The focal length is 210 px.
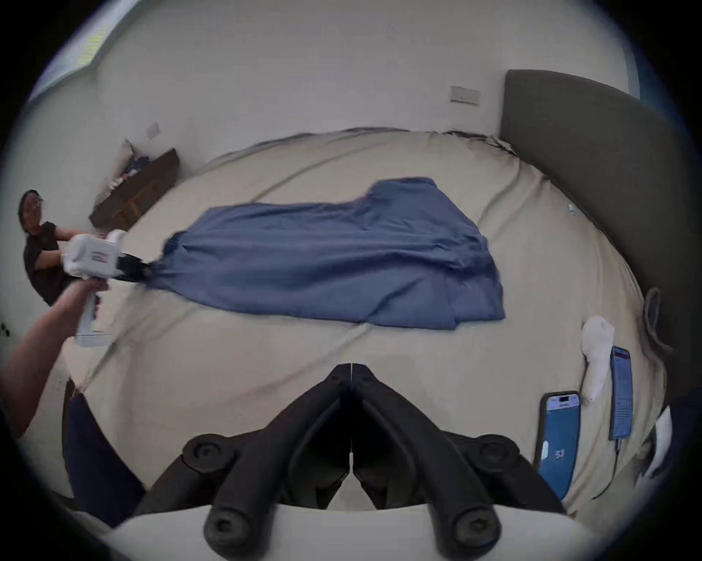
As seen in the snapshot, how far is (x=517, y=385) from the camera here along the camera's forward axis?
0.559 feet

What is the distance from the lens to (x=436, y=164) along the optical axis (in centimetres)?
54.1

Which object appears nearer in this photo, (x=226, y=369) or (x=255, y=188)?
(x=226, y=369)

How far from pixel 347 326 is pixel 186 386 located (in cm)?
24.0

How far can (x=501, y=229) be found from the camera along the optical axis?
32.5 cm

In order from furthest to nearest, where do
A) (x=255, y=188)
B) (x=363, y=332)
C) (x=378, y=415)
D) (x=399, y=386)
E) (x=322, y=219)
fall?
(x=255, y=188) → (x=322, y=219) → (x=363, y=332) → (x=399, y=386) → (x=378, y=415)

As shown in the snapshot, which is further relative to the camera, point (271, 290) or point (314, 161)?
point (314, 161)

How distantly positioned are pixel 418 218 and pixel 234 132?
1.383 metres

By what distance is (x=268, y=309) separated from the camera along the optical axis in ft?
0.868

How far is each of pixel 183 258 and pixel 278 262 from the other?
0.258m

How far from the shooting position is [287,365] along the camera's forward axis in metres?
0.217

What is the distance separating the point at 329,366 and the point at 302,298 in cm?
9.7

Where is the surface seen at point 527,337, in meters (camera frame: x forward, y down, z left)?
(0.200, 0.073, -0.228)

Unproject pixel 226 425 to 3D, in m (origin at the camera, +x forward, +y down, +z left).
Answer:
(0.171, 0.164, 0.142)

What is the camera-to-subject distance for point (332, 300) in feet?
0.864

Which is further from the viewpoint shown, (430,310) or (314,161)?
(314,161)

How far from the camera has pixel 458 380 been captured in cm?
18.8

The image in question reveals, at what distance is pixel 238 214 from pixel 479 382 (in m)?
0.545

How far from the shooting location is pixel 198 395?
0.634 ft

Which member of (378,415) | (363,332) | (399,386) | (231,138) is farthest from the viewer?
(231,138)

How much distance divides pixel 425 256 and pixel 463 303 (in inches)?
3.22

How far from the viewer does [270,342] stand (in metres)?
0.236

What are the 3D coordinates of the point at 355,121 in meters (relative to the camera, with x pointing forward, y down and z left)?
(0.951, -0.903, -0.026)
